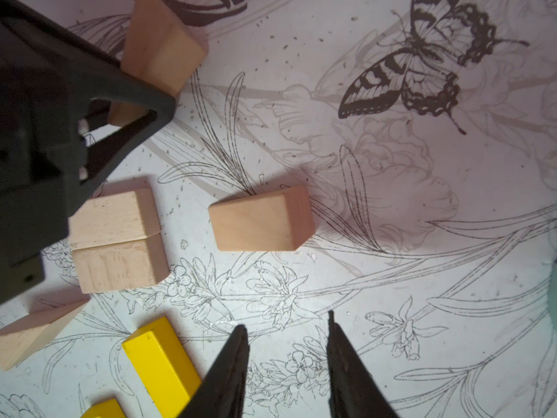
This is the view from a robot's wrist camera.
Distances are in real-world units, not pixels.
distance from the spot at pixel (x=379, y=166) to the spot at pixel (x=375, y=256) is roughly 50 mm
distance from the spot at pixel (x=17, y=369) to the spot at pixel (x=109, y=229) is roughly 178 mm
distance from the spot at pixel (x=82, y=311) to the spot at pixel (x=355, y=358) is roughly 215 mm
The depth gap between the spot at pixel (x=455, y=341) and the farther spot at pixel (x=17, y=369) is 75 mm.
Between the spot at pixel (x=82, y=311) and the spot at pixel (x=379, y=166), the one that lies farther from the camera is the spot at pixel (x=82, y=311).
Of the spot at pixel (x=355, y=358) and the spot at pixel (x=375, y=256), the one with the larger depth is the spot at pixel (x=375, y=256).
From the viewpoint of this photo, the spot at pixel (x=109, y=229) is 156 mm away.
